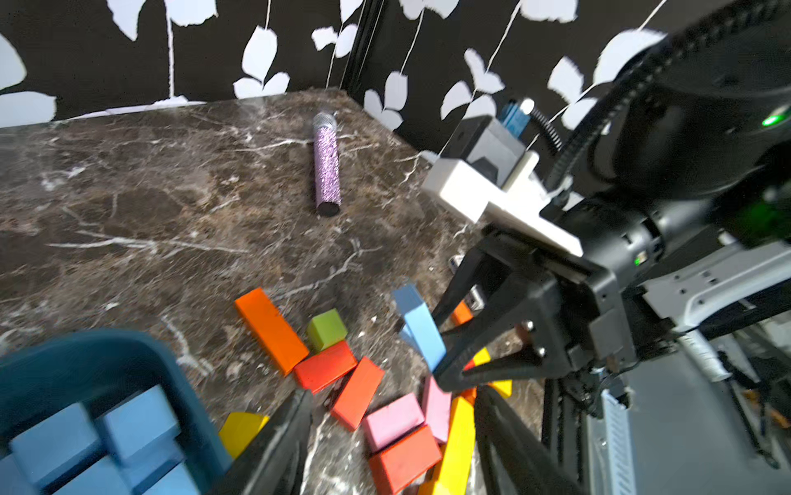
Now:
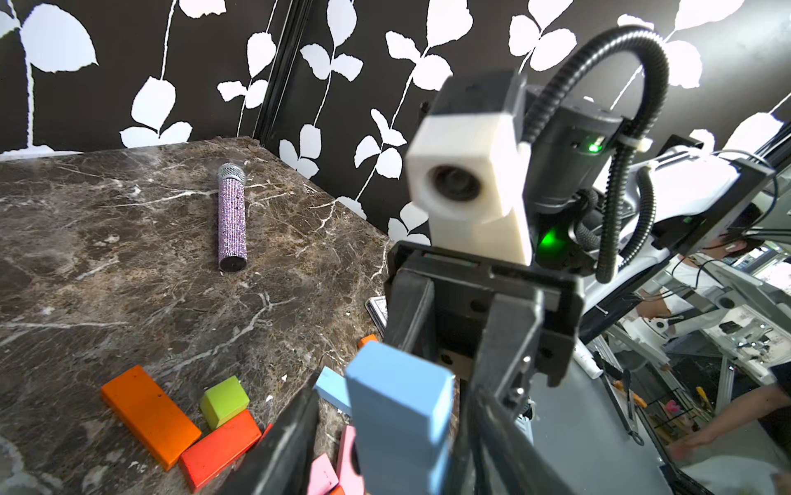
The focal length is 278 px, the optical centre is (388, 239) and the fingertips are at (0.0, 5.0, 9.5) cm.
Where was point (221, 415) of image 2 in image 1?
[325, 341]
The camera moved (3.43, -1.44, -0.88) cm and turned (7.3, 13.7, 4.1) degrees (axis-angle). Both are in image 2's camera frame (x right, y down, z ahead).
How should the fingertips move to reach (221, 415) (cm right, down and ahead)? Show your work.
Match in image 1: (325, 341)
Lens distortion: small
Without the rotation = (325, 341) rotated by (-7.3, -13.7, -4.1) degrees = (253, 403)
Disparity in x = 253 - 221 = 32 px
Pixels from centre = 253 - 388 = -135 px
Depth = (focal length × move right - pixels from centre × move ahead) / disparity = (278 × 3.43 - (-135) × (-0.88)) / 32 = (953.54 - 118.8) / 32 = 834.74 / 32 = 26.1 cm
Right of the camera ≈ -15.7 cm
Down from the camera ≈ 15.5 cm
From the fingertips = (right, down, depth) - fingertips = (-15.7, 15.5, 26.1) - (0.0, 5.0, 9.5) = (-15.7, 10.5, 16.6) cm
Between the fingers? no
